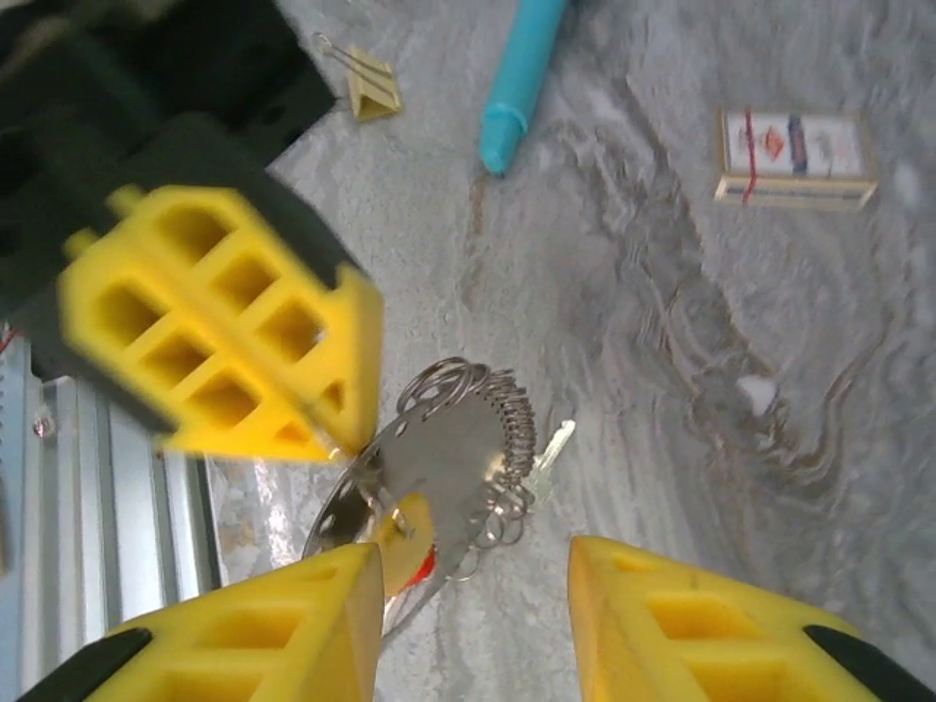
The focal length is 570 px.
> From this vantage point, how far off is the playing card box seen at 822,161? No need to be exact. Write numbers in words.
Thirteen inches
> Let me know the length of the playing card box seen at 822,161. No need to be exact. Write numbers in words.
Three inches
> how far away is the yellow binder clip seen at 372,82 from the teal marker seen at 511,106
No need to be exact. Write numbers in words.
Four inches
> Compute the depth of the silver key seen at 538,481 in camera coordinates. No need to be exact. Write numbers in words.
Eleven inches
